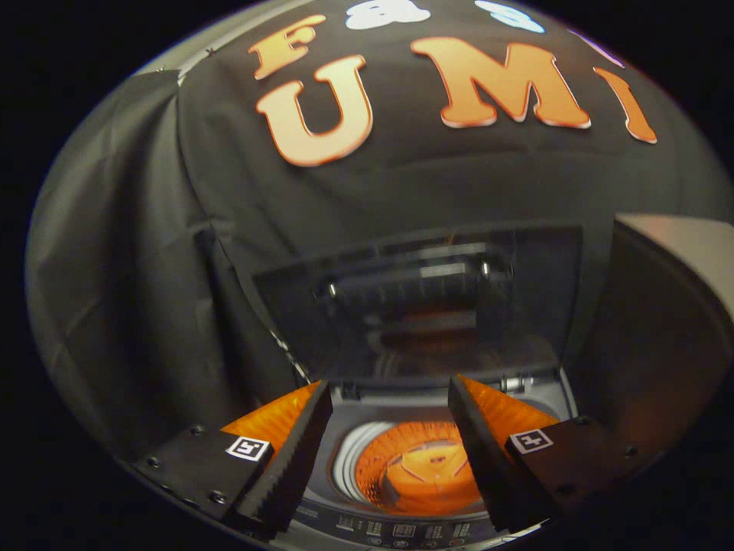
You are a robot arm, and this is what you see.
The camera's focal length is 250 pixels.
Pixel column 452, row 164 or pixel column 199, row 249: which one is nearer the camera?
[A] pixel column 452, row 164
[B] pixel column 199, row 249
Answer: A
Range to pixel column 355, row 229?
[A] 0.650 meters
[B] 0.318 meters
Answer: A
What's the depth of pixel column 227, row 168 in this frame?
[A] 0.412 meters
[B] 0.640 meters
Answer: B
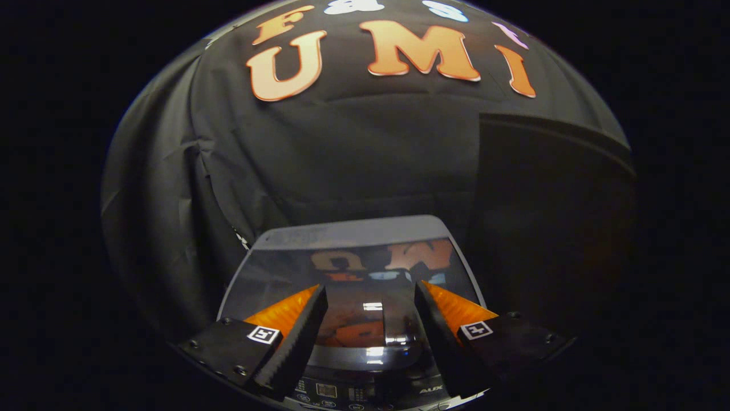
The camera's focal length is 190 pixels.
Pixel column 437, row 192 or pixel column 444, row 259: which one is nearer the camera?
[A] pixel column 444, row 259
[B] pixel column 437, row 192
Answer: A
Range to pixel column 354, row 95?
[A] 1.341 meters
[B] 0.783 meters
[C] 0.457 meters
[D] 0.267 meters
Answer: C
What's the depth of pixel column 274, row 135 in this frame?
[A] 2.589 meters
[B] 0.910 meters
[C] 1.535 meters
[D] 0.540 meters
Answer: D
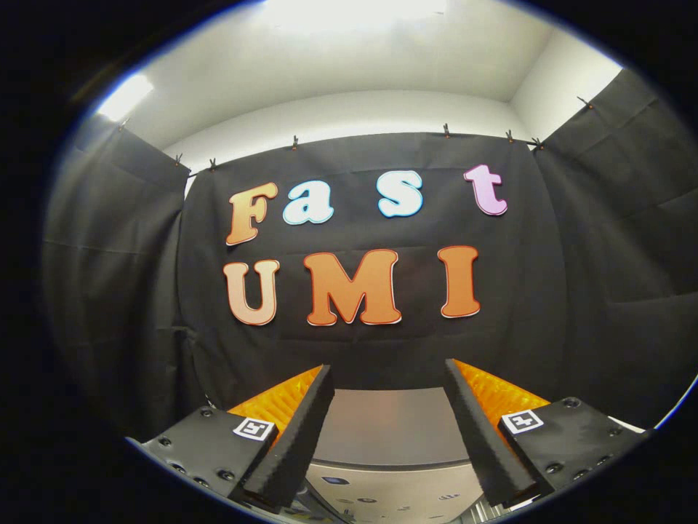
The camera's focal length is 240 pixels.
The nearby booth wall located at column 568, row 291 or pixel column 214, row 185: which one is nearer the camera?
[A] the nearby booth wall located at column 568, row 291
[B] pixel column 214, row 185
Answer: A
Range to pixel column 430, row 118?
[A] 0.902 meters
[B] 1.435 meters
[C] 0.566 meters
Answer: B
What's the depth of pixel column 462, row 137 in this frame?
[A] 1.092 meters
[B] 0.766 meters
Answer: A
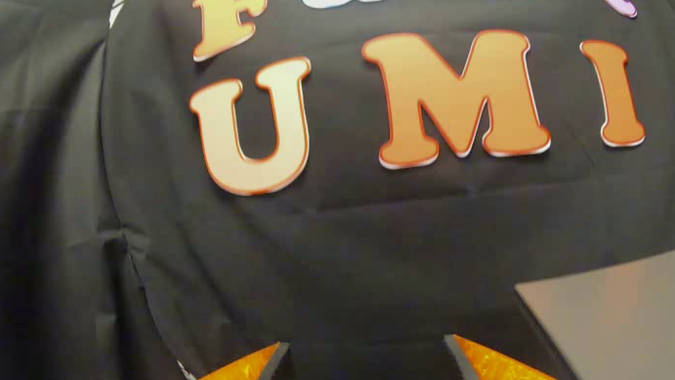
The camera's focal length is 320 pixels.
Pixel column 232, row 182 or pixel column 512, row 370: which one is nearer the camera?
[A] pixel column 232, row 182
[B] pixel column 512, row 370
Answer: B
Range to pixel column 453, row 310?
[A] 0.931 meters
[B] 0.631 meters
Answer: B
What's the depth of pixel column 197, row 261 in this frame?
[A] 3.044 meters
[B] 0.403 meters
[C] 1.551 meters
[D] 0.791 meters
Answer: D
